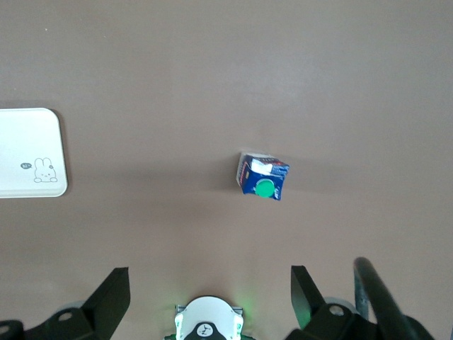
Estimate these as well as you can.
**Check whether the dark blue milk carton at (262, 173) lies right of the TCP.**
Yes

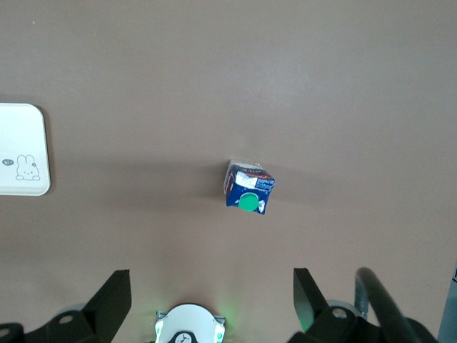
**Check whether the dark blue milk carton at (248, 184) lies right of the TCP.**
Yes

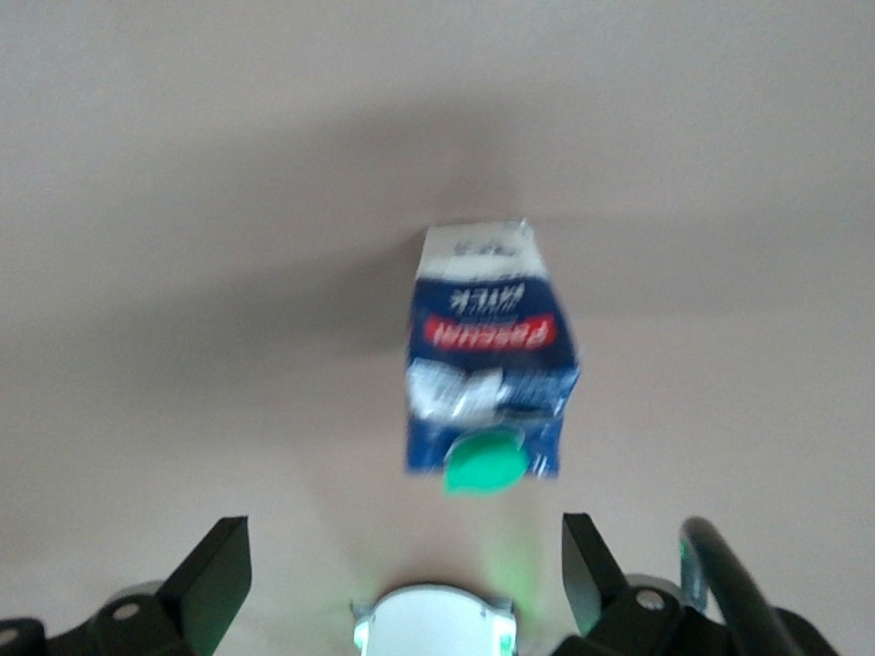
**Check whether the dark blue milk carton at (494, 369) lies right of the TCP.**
Yes

